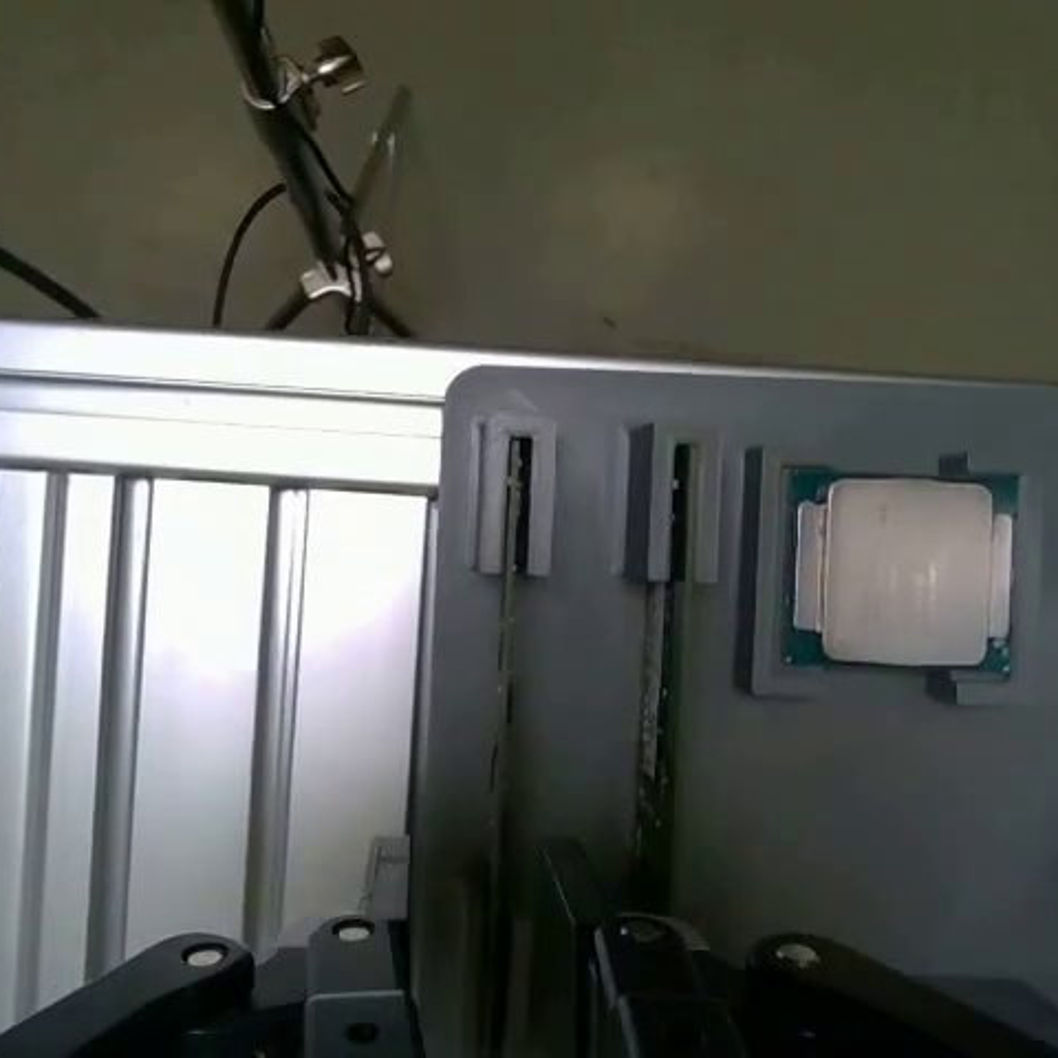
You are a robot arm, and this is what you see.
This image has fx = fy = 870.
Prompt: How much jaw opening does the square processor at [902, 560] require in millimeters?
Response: 51 mm

